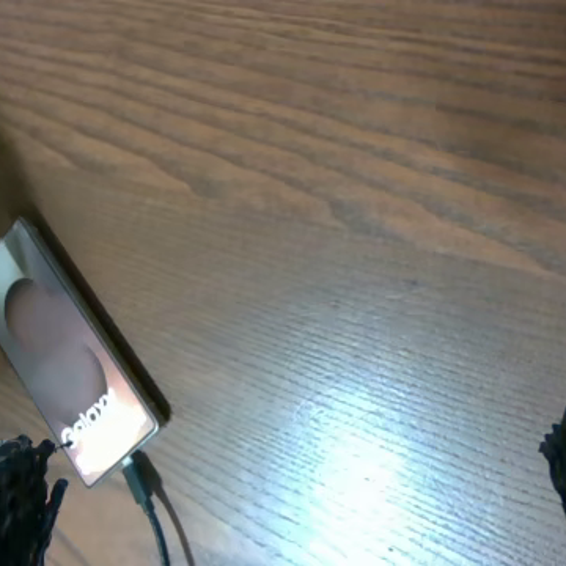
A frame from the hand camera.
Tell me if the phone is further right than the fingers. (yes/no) No.
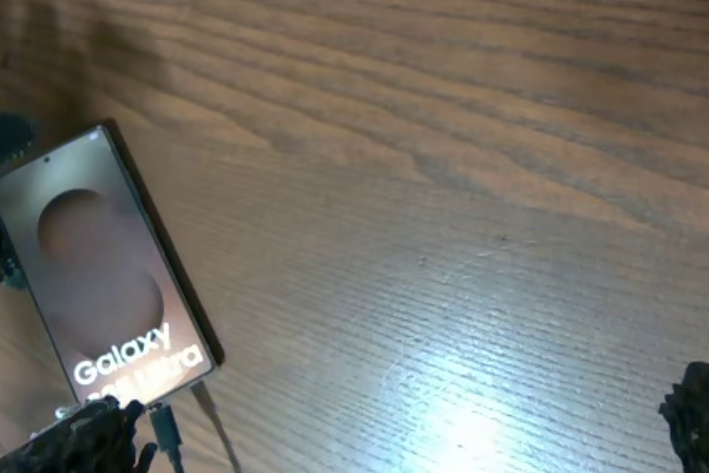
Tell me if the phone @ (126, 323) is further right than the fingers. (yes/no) No.
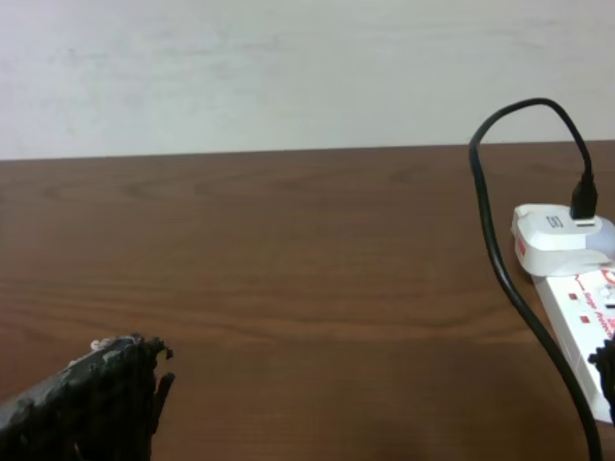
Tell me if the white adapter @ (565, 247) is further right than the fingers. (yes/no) Yes.
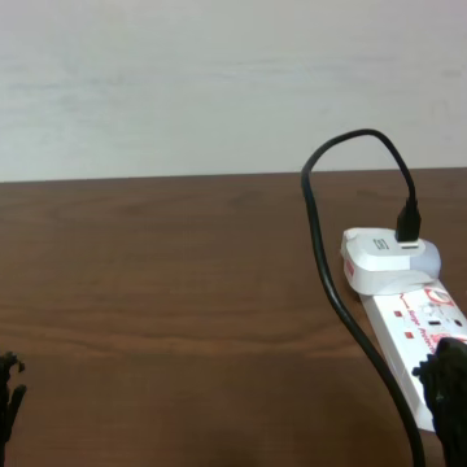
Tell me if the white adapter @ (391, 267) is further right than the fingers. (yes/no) Yes.
